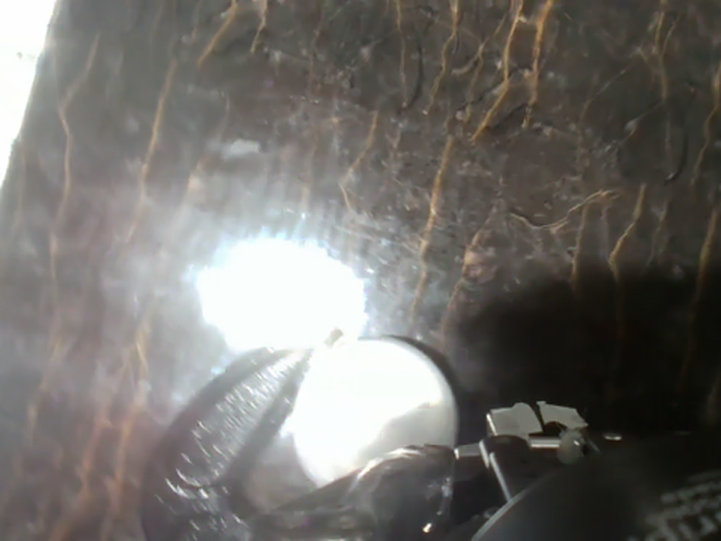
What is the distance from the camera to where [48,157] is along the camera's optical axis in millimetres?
357

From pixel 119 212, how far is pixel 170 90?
0.221ft

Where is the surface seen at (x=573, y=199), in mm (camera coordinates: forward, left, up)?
(354, -113, 38)

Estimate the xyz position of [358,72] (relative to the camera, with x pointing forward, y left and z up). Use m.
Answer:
(0.358, 0.001, 0.103)

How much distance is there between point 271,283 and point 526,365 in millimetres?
139

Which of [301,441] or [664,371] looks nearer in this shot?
[301,441]

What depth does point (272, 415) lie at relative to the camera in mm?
334

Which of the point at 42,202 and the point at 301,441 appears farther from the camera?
the point at 42,202

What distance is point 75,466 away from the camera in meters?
0.347

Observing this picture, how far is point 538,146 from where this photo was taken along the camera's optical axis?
355mm

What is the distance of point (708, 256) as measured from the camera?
351 mm

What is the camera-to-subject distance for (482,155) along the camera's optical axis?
0.355 meters

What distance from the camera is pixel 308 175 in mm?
355

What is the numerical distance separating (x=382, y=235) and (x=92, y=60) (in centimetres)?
17.1

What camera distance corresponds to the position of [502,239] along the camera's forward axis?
13.87 inches

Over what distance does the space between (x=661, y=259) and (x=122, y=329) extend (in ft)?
0.921

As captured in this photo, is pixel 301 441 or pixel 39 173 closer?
pixel 301 441

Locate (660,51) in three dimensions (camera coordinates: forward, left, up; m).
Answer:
(0.358, -0.162, 0.118)

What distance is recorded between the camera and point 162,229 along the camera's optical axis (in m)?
0.354

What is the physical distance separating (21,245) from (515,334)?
0.253m

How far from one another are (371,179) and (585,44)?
13.6 cm
